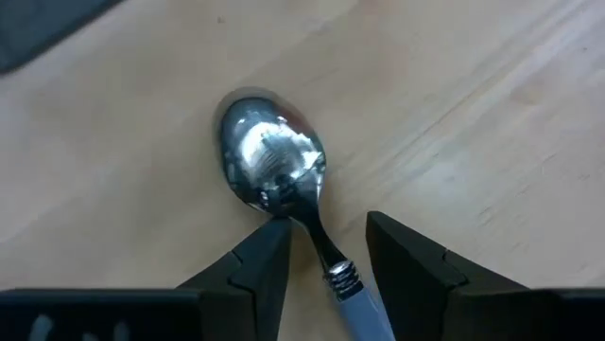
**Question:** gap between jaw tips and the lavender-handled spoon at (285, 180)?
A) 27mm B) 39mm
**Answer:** A

